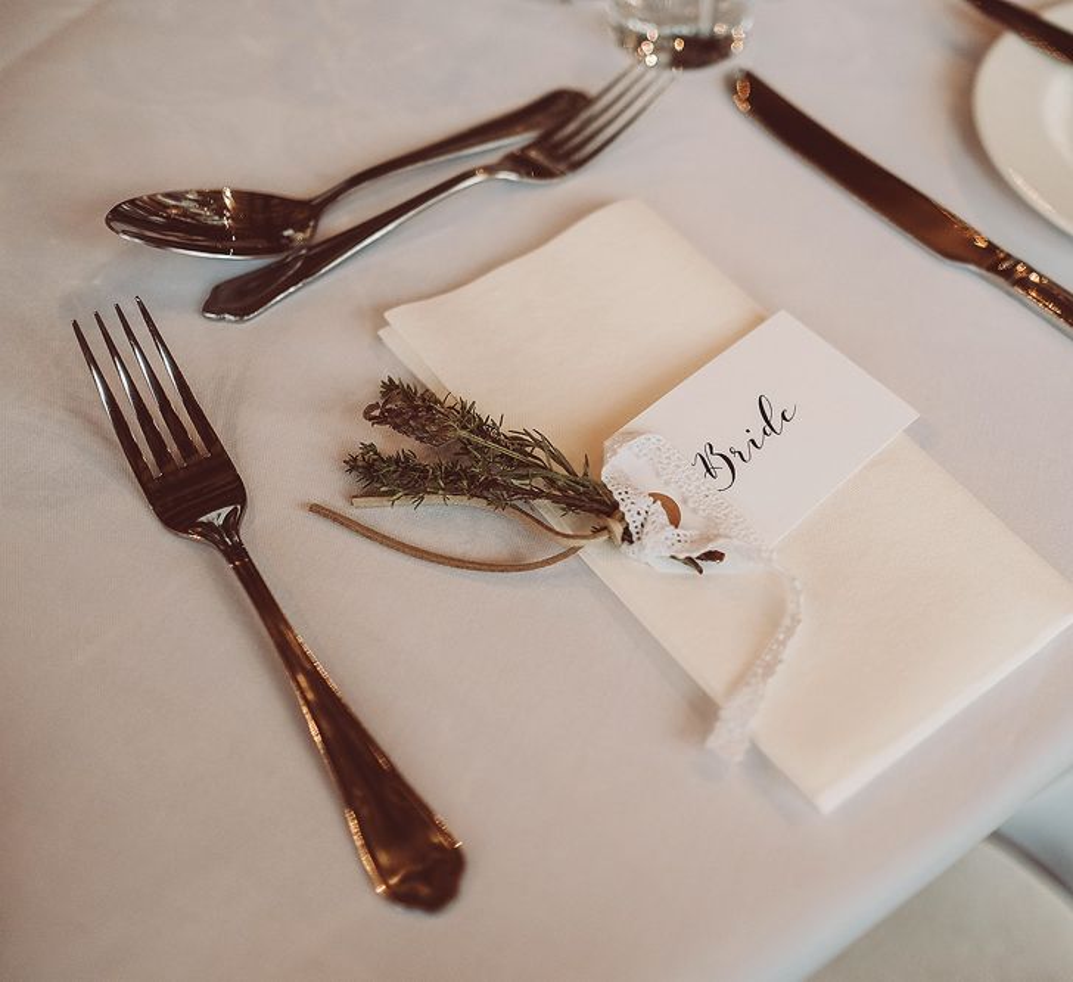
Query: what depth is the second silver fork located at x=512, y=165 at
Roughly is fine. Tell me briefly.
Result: It's about 0.50 meters away.
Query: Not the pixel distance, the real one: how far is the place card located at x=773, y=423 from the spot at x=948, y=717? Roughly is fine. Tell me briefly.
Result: ~0.10 meters
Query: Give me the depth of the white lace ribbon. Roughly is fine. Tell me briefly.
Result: Somewhere near 0.38 meters.
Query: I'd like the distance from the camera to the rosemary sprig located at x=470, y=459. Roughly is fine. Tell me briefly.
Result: Close to 0.40 meters.
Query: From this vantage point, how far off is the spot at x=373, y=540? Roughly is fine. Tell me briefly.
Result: Looks like 0.41 meters.
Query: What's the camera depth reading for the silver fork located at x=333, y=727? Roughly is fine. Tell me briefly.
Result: I'd estimate 0.37 meters.
